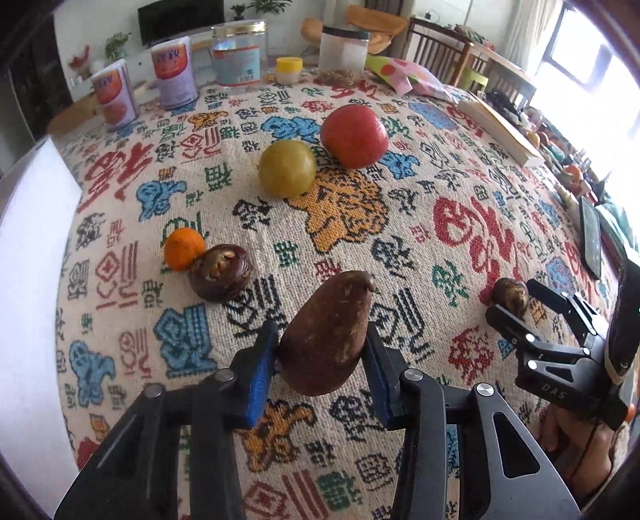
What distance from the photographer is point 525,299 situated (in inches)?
6.13

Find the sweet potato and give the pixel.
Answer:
[326, 334]

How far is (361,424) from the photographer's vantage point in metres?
0.133

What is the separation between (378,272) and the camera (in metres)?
0.186

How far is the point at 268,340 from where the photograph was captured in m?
0.103

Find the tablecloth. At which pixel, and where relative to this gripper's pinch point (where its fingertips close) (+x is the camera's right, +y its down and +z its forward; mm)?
(400,240), offset (72, -56, 73)

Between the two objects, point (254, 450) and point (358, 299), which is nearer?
point (358, 299)

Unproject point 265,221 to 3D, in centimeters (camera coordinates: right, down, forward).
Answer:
(-4.3, -3.6, 19.8)

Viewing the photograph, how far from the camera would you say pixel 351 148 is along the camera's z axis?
0.203 metres

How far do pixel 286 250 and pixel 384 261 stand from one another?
0.254 ft

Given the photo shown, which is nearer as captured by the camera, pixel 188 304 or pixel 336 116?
pixel 188 304

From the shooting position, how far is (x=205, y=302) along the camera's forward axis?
0.531 ft

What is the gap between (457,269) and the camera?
195mm

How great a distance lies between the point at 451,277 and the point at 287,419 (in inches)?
6.68

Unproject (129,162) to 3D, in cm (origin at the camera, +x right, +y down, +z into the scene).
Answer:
(-23.8, -13.0, 22.7)

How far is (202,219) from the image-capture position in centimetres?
19.4

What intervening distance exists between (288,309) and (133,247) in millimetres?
151

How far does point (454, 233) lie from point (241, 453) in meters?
0.255

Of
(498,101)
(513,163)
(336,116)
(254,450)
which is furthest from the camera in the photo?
(498,101)
